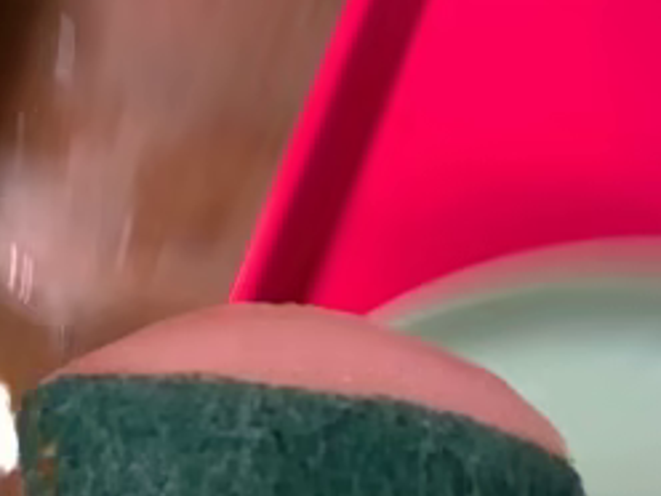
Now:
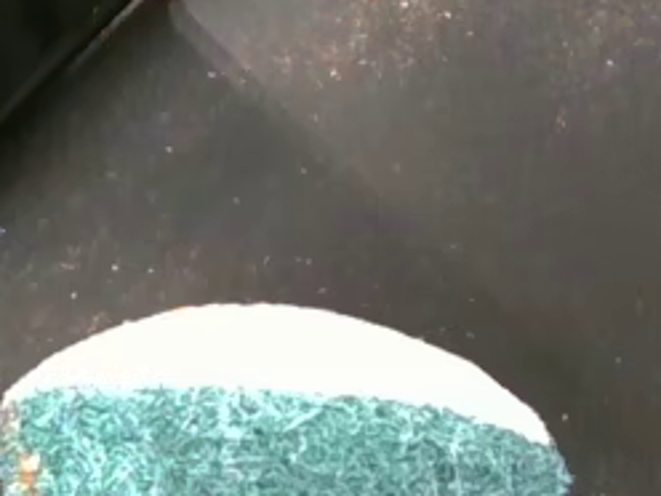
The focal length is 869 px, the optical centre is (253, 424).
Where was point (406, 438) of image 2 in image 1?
moved
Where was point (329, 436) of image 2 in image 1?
moved
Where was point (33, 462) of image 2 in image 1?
moved
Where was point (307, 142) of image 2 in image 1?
out of view
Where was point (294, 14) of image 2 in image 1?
out of view
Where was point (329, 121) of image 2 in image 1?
out of view
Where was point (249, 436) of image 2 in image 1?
moved
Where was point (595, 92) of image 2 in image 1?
out of view
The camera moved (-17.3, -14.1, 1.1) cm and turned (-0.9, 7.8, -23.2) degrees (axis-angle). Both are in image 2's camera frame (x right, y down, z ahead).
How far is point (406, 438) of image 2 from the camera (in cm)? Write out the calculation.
Match in image 1: it moved, so can't triangulate
Depth ≈ 6.9 cm
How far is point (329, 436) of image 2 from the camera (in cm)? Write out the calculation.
Match in image 1: it moved, so can't triangulate
Depth ≈ 6.7 cm
